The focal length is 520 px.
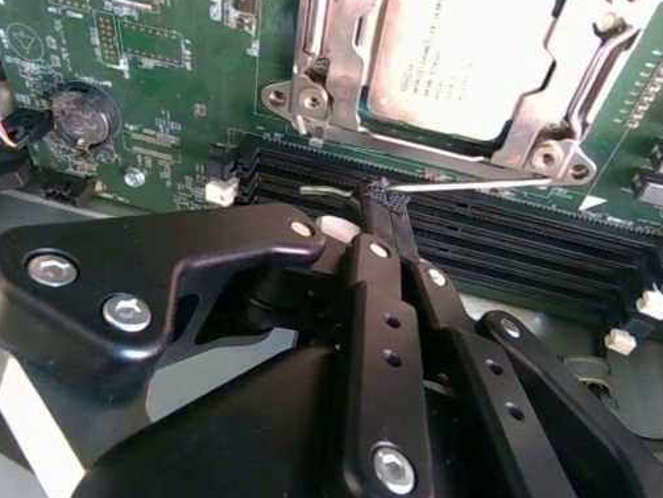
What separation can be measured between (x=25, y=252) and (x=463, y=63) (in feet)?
0.355

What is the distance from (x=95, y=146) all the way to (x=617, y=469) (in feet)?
0.589

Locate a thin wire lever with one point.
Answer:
(467, 185)

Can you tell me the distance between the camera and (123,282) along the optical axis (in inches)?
3.04

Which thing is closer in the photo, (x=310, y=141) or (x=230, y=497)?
(x=230, y=497)

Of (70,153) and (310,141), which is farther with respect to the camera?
(70,153)

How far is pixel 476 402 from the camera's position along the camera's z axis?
0.275 feet

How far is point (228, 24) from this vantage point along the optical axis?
0.148 metres

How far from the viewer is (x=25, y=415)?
0.070m

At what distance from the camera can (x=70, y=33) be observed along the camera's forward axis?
16.1 cm

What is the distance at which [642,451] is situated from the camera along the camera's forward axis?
0.298 feet

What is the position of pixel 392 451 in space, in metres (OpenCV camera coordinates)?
(0.008, 0.026, 0.066)

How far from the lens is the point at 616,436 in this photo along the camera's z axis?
92 mm

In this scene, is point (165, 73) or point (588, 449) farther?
point (165, 73)

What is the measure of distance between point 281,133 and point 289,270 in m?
0.074

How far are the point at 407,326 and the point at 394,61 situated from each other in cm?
7.6

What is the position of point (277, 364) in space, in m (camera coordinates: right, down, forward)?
(-0.009, 0.018, 0.083)

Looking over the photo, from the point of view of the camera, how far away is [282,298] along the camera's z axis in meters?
0.111
